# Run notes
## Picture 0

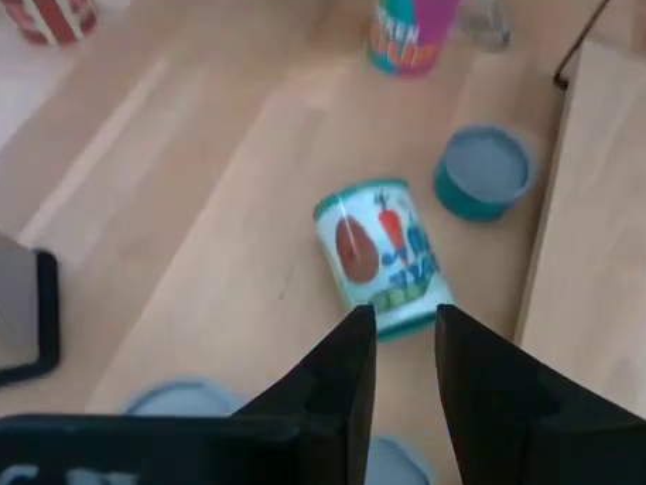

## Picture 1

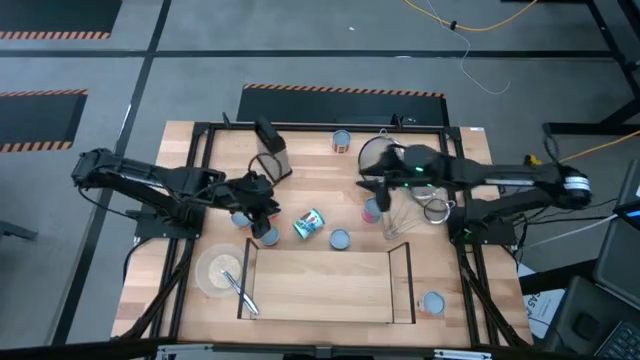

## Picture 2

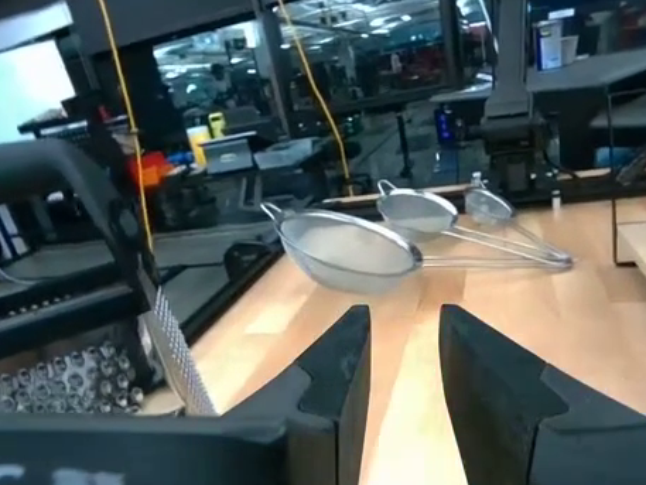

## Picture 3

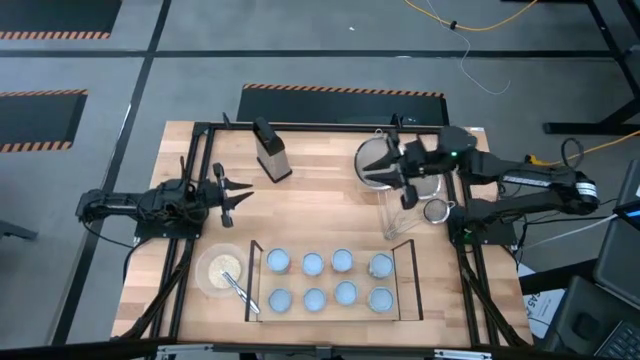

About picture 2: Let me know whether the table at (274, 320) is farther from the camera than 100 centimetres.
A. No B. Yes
A.
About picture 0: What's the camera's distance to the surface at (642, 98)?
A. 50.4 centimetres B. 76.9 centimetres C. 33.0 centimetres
C.
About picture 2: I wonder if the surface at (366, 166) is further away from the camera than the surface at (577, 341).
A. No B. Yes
B.
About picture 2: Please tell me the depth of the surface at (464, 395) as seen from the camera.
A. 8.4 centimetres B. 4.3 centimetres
A.
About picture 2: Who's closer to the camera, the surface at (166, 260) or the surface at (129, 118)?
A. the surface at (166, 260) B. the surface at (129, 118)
B.
